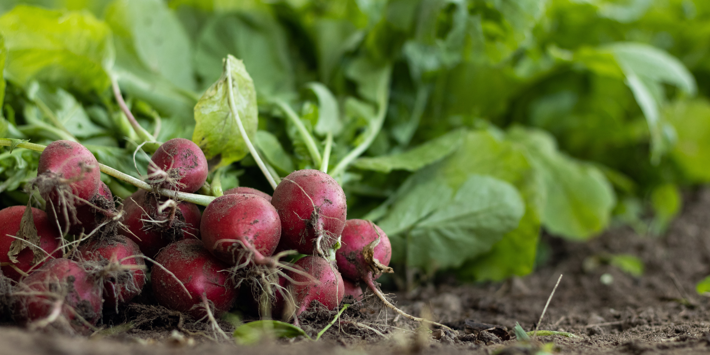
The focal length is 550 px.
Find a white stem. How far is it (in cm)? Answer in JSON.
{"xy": [242, 128], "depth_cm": 19.8}
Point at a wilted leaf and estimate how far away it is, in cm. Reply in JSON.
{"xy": [414, 154], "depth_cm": 26.8}
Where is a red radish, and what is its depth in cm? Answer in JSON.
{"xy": [368, 258], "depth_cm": 18.8}
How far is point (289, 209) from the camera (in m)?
0.18
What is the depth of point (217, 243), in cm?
16.9
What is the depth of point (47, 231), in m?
0.17
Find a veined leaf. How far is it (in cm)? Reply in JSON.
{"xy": [221, 116], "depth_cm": 20.5}
